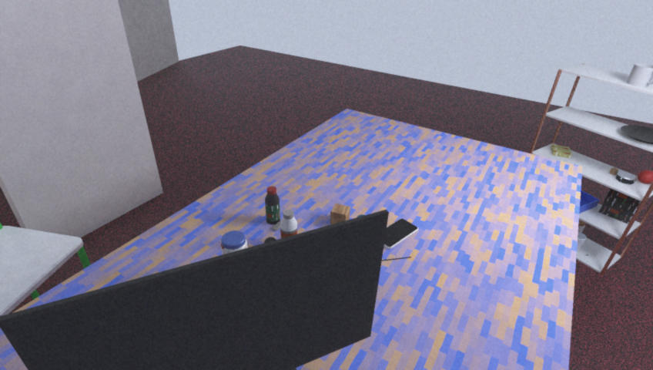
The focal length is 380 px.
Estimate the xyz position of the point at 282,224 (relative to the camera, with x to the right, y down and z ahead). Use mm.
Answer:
(-125, 114, 1089)

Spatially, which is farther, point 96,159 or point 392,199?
point 96,159

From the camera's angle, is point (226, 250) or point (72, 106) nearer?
point (226, 250)

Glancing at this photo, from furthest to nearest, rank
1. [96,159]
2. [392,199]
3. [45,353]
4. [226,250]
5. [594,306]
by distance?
[96,159], [594,306], [392,199], [226,250], [45,353]

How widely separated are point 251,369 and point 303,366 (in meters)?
0.182

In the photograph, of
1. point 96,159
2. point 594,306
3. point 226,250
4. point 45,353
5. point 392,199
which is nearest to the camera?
point 45,353

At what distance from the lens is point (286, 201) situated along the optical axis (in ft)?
4.413

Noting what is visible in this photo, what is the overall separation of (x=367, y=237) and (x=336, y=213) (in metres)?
0.580

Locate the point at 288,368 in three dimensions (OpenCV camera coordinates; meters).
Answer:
(-0.073, 0.350, 0.724)

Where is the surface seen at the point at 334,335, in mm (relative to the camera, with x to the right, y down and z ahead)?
(16, 292, 736)

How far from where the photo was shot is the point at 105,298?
1.545 ft

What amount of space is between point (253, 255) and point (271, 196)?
64.6cm

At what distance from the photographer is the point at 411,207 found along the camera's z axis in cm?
133.7

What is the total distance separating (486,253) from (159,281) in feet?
3.146

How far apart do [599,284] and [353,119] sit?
5.394 feet

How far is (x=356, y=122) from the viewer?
196.6 cm

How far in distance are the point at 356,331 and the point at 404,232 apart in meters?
0.503

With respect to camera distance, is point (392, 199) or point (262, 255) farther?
point (392, 199)

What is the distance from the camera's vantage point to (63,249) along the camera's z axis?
5.073 feet

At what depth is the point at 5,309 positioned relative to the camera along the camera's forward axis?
1293 mm

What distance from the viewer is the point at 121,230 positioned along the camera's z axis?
2361 millimetres

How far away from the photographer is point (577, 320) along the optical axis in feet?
6.214

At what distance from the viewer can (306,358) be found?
73.2 cm
